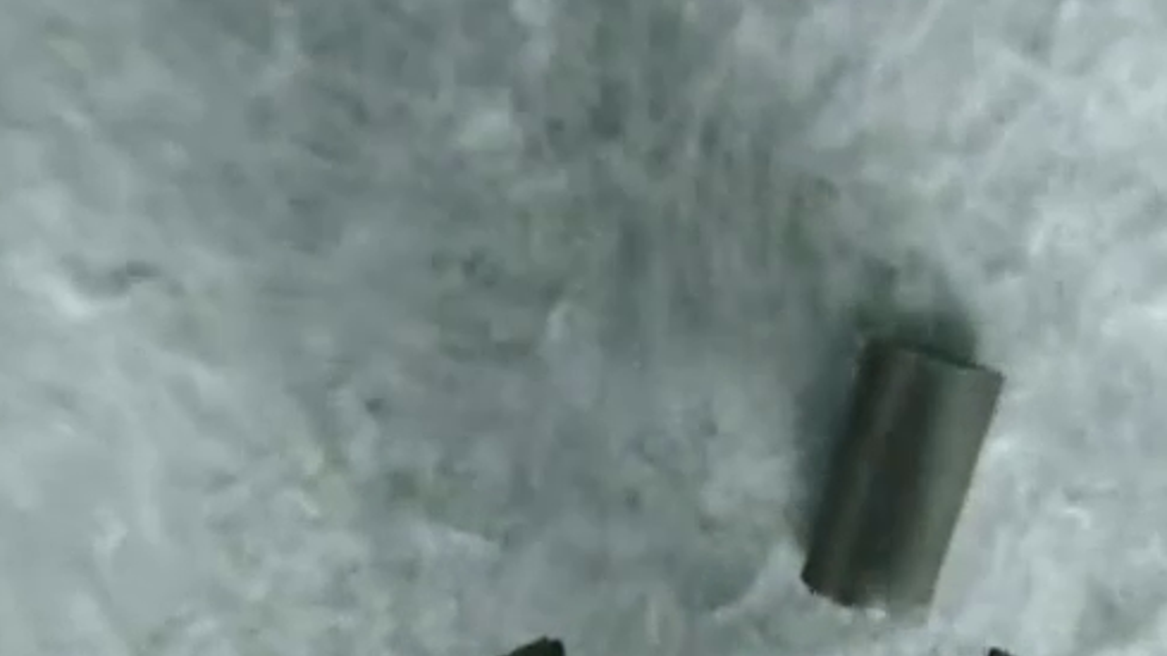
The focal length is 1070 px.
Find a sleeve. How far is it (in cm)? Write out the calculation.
Position in the image: (900, 475)
Edge pixels: (861, 604), (937, 348)
Apparent size = √((937 - 861)² + (604 - 348)²) = 267 px
Actual size ≈ 3.4 cm
Depth = focal length · actual size / apparent size = 1070 · 3.4 / 267 = 13.6 cm
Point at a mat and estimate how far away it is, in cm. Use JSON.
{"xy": [289, 332], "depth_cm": 15.1}
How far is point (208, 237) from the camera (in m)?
0.149
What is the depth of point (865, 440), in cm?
13.7
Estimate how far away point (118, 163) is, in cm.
14.8
